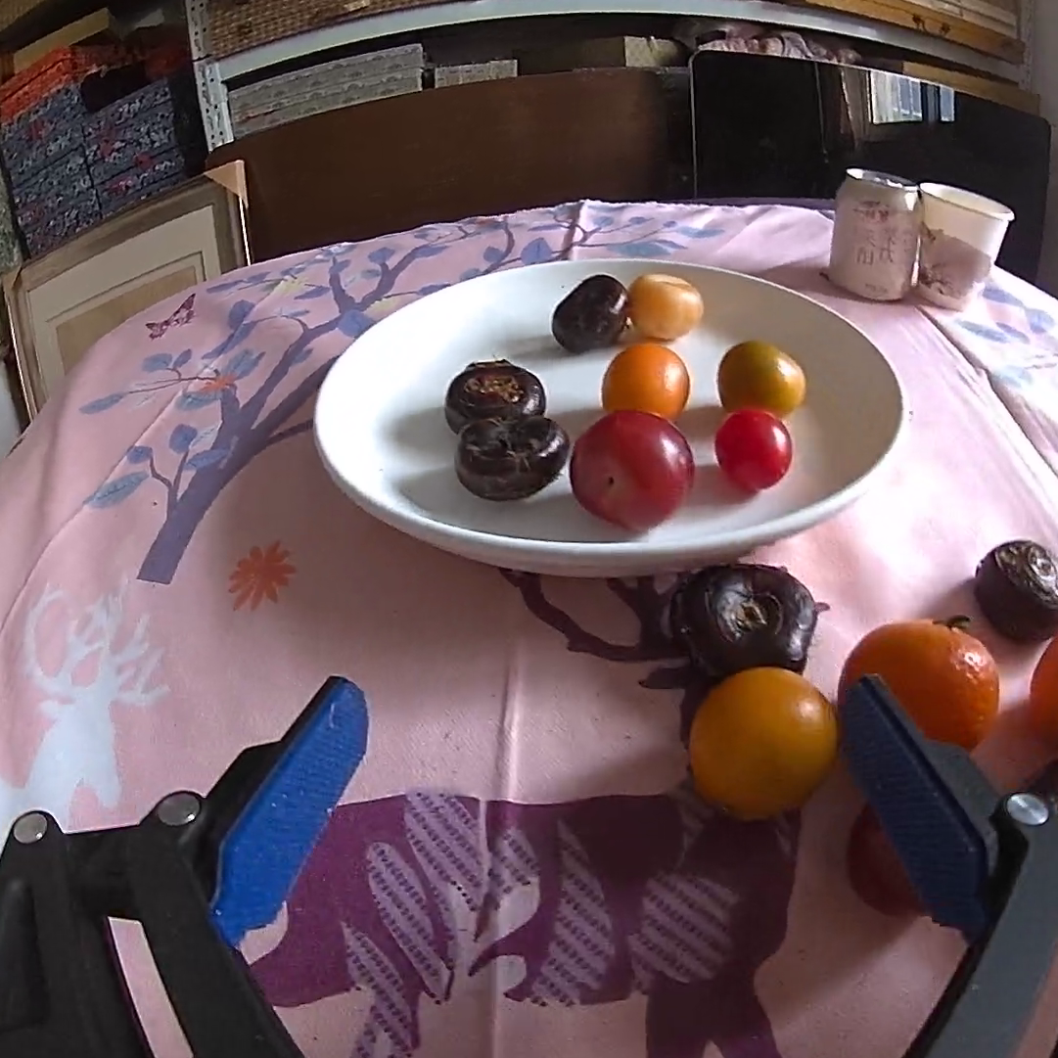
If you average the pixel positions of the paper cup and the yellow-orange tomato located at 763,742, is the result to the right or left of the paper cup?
left
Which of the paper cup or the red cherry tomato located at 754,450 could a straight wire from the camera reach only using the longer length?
the paper cup
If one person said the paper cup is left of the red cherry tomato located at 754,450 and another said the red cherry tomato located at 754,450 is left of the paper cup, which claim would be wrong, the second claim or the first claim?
the first claim
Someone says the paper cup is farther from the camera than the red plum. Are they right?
yes
